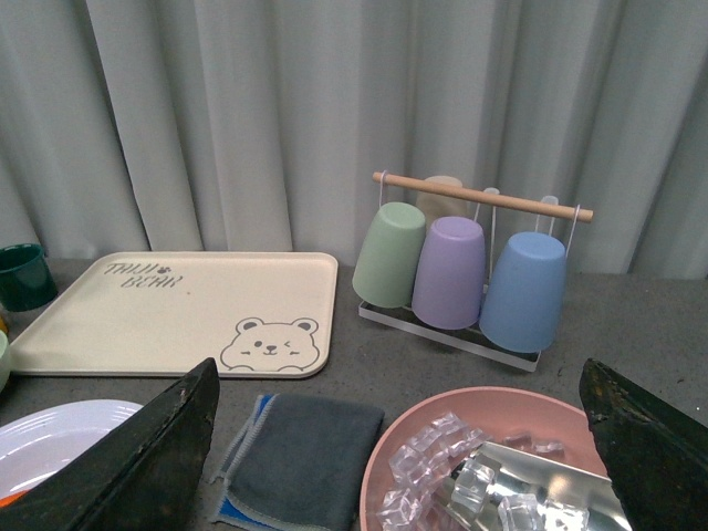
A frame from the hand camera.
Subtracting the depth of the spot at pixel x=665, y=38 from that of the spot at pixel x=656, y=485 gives -45 cm.
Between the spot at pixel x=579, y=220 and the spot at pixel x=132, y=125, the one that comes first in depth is the spot at pixel x=579, y=220.
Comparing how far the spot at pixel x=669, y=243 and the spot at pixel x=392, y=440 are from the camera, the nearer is the spot at pixel x=392, y=440.
